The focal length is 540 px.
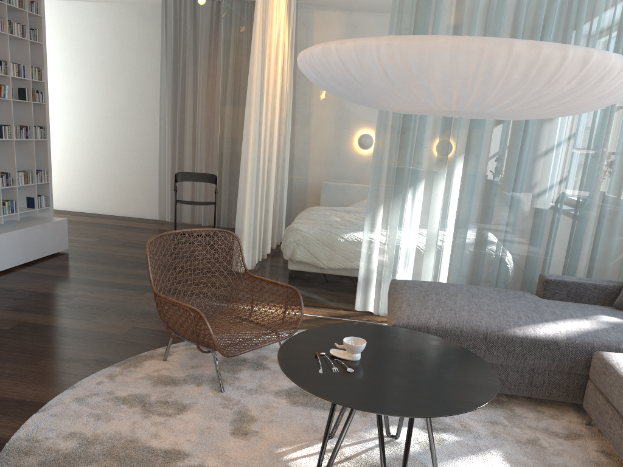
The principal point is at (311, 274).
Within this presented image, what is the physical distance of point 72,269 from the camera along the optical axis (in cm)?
473

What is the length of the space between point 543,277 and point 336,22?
2.12 meters

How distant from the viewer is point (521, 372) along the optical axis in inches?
107

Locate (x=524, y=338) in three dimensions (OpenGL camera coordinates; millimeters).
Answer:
(1066, -322, -2689)

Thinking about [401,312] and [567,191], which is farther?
[567,191]

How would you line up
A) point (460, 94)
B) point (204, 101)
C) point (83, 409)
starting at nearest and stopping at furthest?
point (460, 94)
point (83, 409)
point (204, 101)

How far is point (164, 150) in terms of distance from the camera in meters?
6.95

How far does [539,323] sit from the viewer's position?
2.83 metres

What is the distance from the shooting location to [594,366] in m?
2.57

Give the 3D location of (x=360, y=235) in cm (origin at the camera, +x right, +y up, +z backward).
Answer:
(35, 27, -383)

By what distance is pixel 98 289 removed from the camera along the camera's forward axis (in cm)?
424

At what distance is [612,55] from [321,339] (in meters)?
1.47

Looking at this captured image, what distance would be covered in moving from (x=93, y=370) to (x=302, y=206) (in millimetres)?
1767

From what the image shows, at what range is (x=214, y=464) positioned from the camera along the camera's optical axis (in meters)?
2.13

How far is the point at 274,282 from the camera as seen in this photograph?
3.20 metres

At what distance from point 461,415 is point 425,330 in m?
0.45

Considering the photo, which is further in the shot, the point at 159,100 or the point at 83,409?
the point at 159,100

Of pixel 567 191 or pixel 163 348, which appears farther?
pixel 567 191

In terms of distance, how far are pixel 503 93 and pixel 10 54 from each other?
453 cm

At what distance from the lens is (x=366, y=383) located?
189 centimetres

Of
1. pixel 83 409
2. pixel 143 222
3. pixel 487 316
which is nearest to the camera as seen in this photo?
pixel 83 409

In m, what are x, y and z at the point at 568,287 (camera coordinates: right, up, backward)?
(1.60, -0.08, -3.35)

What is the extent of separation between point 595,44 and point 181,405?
3.23m
